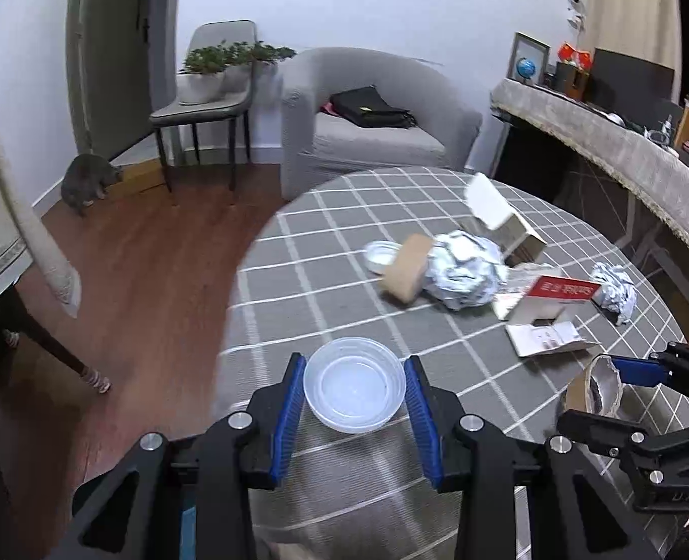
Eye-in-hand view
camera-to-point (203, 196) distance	131 centimetres
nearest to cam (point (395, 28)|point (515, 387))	point (515, 387)
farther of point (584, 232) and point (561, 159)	point (561, 159)
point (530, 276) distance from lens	21 centimetres
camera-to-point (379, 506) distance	11 centimetres
